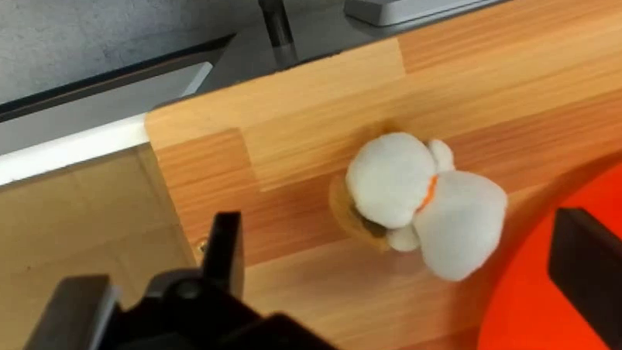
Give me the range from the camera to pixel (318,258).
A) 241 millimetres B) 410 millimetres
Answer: A
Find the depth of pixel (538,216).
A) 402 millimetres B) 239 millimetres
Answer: B
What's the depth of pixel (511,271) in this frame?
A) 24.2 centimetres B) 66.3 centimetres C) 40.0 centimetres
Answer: A
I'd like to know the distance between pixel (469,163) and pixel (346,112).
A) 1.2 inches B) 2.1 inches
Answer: B
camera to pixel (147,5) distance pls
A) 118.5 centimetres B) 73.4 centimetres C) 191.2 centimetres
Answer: B
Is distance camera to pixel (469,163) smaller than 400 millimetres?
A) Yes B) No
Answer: A
